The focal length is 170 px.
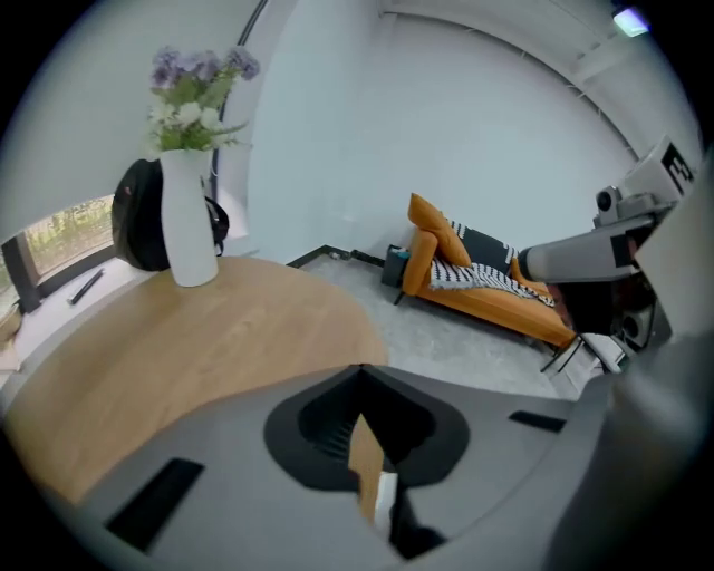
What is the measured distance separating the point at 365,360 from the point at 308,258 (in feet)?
4.265

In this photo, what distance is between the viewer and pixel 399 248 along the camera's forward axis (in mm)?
1403

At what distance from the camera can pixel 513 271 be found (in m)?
1.133

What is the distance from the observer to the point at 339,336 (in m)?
0.244

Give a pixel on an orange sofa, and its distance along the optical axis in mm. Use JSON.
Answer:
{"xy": [481, 301], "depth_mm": 888}

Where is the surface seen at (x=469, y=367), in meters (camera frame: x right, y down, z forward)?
(0.617, 0.460, 0.773)

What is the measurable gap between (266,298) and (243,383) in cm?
15.7

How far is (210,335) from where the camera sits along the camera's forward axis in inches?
7.17

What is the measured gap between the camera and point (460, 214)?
1.280 meters

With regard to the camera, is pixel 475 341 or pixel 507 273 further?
pixel 507 273

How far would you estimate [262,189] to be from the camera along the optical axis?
670mm

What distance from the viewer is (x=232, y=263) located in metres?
0.340

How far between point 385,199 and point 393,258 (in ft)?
1.913

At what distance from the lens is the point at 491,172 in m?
1.040

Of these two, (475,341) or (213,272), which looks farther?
(475,341)

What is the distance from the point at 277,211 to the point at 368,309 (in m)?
0.793

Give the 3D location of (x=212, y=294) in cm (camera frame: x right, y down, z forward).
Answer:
(-25.6, 1.9, 24.3)

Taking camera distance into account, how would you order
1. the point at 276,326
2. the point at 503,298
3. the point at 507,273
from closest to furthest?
the point at 276,326, the point at 503,298, the point at 507,273
